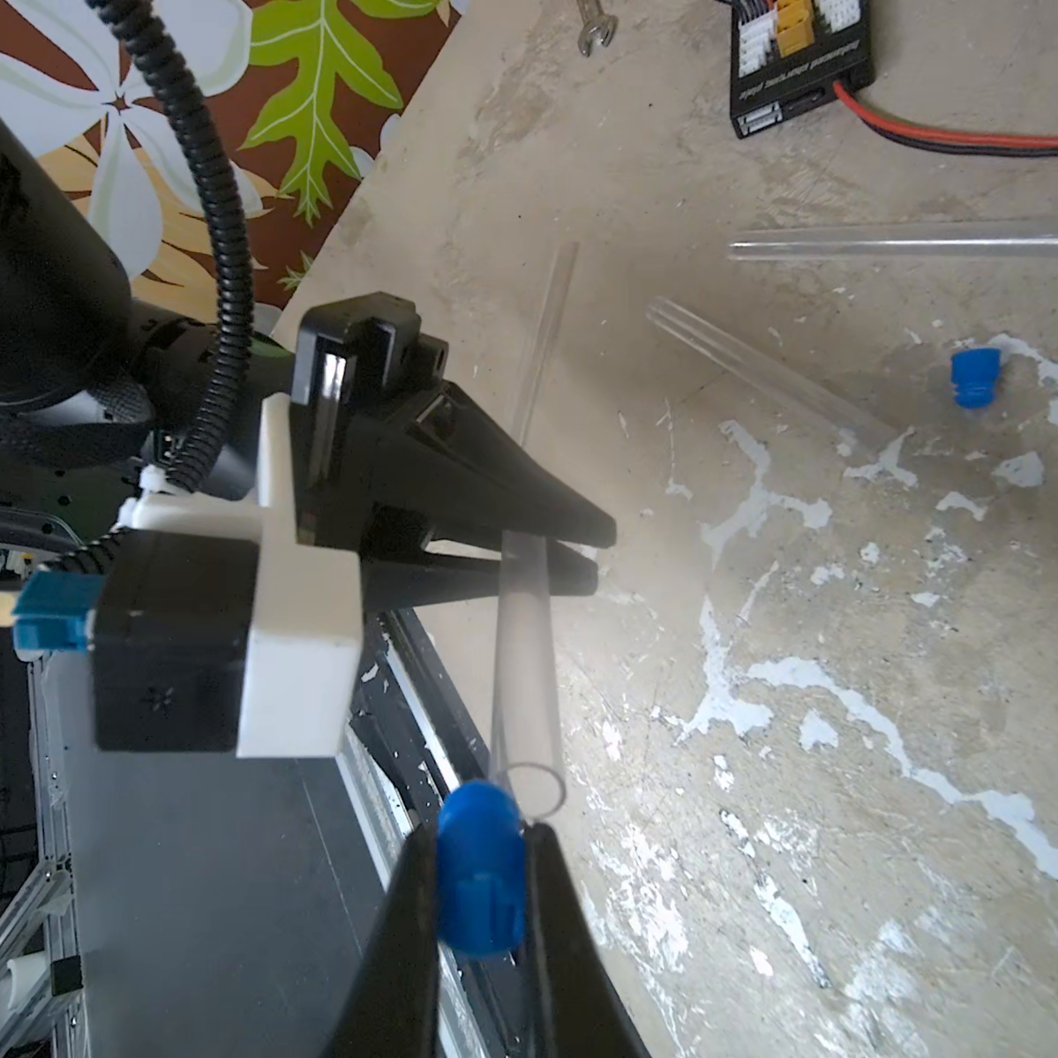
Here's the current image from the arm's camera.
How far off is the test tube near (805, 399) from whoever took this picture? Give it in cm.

29.1 cm

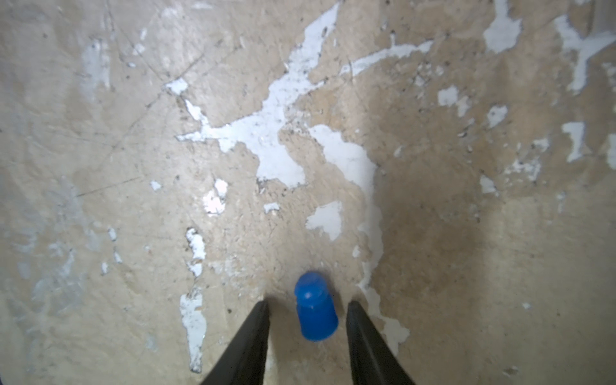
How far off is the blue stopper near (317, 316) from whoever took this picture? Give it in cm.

8.7 cm

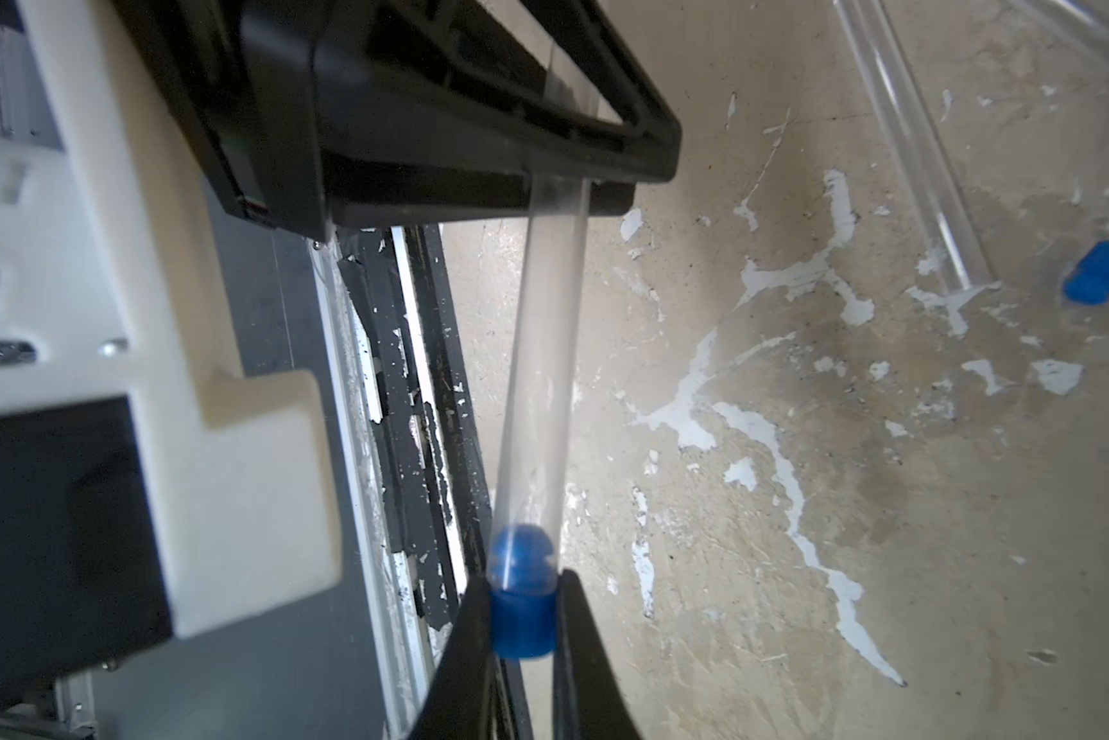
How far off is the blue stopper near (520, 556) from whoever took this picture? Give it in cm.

8.6 cm

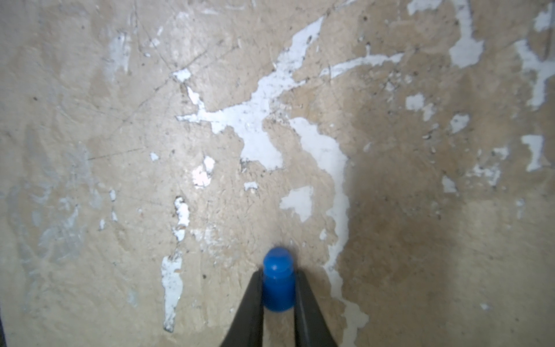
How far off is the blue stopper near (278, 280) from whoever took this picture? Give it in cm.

8.5 cm

